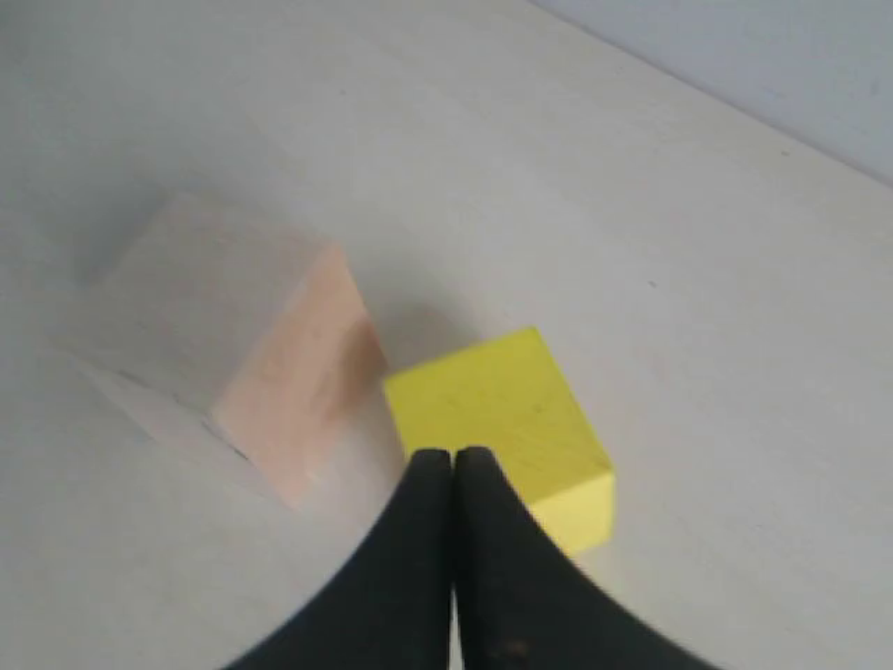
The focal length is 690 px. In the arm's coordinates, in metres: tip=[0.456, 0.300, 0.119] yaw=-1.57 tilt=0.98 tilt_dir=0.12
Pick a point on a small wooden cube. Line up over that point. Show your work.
Small wooden cube: at (230, 313)
Spot straight below the gripper: (511, 655)
Offset right in the picture ≈ -0.091 m
Offset up in the picture ≈ 0.101 m
Picture right, in the arm's axes = (cos(yaw), sin(yaw)) = (cos(-1.57), sin(-1.57)) = (0.001, -1.000)
Picture up, in the arm's axes = (-sin(yaw), cos(yaw)) = (1.000, 0.001)
Move = offset right × picture right + offset up × picture up = -0.091 × (0.001, -1.000) + 0.101 × (1.000, 0.001) = (0.101, 0.091) m
Goal = tip + move = (0.456, 0.300) + (0.101, 0.091) = (0.557, 0.391) m
Distance to move = √(0.101² + 0.091²) = 0.136 m
Lined up to begin with (within 0.02 m)? 0.136 ≥ 0.02, so no
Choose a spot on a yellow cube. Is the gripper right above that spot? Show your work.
Yellow cube: at (497, 394)
Spot straight below the gripper: (511, 655)
Offset right in the picture ≈ 0.003 m
Offset up in the picture ≈ 0.070 m
Picture right, in the arm's axes = (cos(yaw), sin(yaw)) = (cos(-1.57), sin(-1.57)) = (0.001, -1.000)
Picture up, in the arm's axes = (-sin(yaw), cos(yaw)) = (1.000, 0.001)
Move = offset right × picture right + offset up × picture up = 0.003 × (0.001, -1.000) + 0.070 × (1.000, 0.001) = (0.070, -0.003) m
Goal = tip + move = (0.456, 0.300) + (0.070, -0.003) = (0.526, 0.297) m
Distance to move = √(0.070² + (-0.003)²) = 0.070 m
Lined up (within 0.02 m)? 0.070 ≥ 0.02, so no
